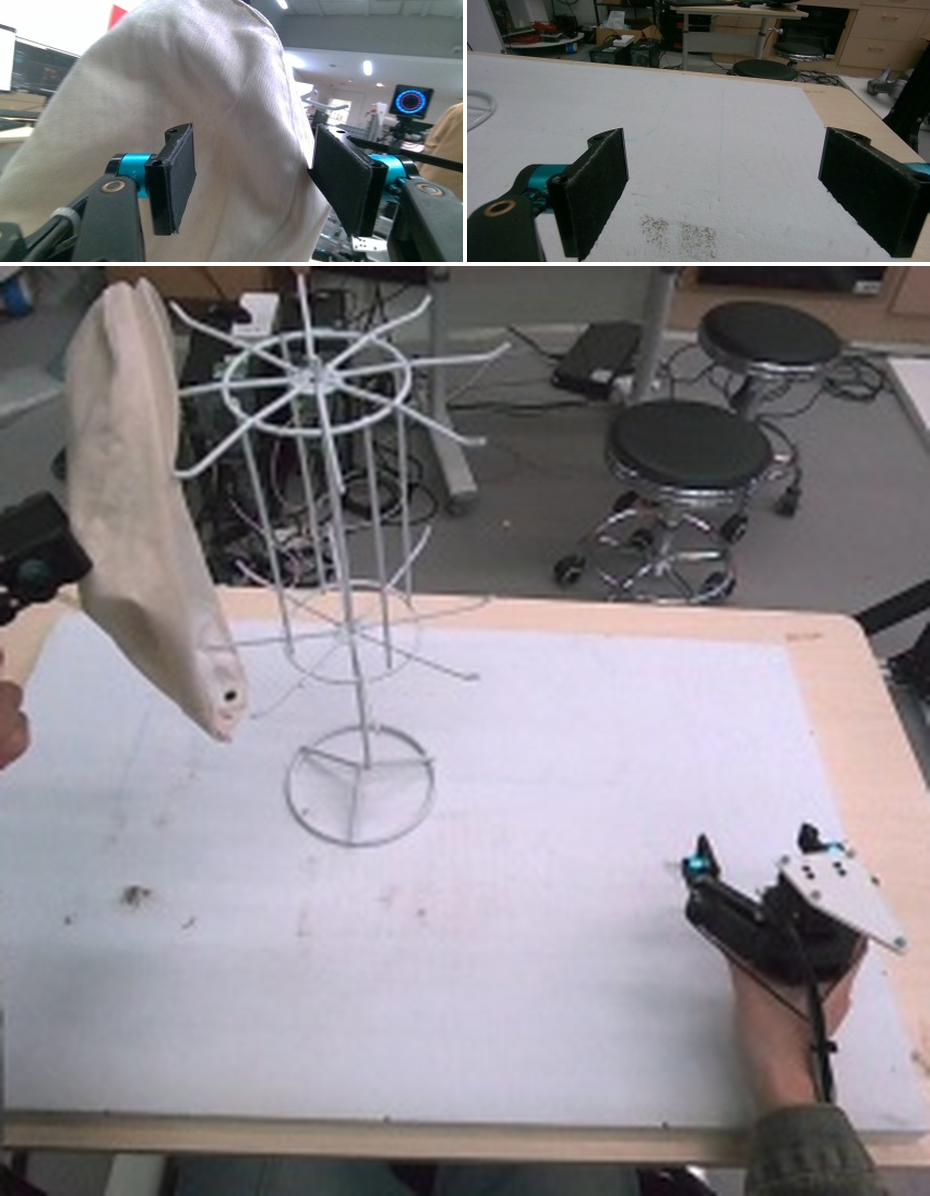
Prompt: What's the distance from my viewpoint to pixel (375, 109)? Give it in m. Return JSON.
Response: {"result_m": 2.07}

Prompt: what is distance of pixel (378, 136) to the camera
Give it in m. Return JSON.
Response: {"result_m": 2.03}

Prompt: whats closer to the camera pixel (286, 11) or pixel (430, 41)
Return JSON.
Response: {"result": "pixel (430, 41)"}

